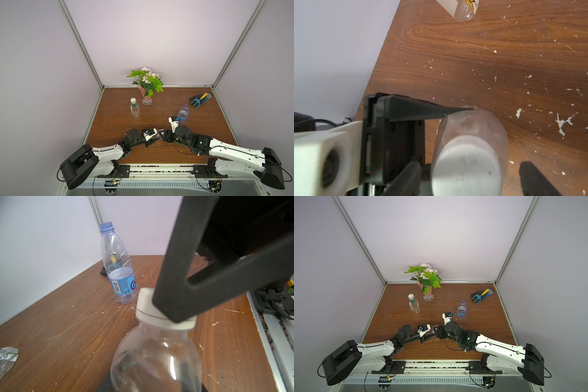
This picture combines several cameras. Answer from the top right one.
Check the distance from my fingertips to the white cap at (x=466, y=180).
10 mm
